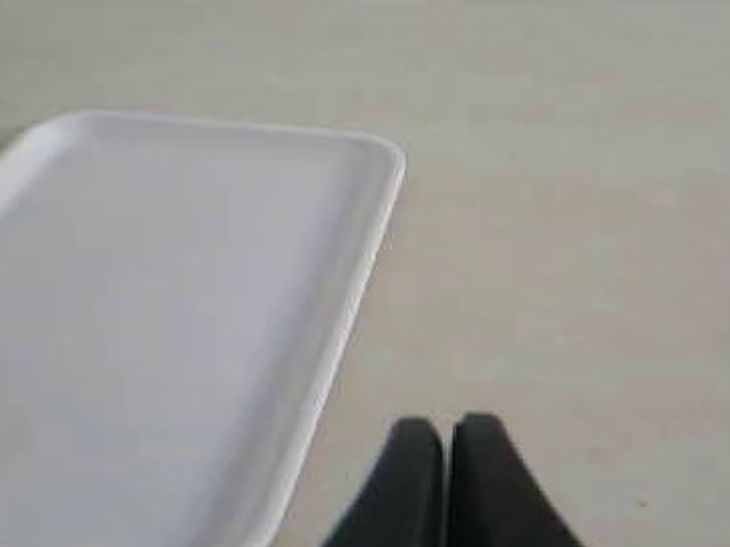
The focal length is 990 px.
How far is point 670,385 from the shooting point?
1.178ft

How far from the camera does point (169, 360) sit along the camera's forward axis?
386 millimetres

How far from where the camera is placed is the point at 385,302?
406 mm

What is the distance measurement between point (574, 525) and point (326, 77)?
0.332m

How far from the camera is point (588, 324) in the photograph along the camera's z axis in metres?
0.388

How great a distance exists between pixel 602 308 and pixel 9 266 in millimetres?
249

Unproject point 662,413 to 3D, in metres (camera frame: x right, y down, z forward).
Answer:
(0.106, 0.050, 0.349)

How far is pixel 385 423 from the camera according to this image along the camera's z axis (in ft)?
1.159

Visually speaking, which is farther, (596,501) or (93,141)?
(93,141)

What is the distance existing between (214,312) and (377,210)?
9.0 cm

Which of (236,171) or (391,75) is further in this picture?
(391,75)

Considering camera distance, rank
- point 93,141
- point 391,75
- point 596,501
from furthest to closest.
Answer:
point 391,75
point 93,141
point 596,501

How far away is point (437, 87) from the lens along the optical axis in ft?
1.821

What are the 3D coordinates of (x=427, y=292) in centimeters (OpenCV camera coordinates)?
(2.6, 0.8, 41.0)

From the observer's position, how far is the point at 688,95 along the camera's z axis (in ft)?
1.748

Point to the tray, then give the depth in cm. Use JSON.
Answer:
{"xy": [79, 344], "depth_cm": 39.5}

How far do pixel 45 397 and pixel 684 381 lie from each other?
0.763ft

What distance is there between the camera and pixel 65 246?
44.6 cm
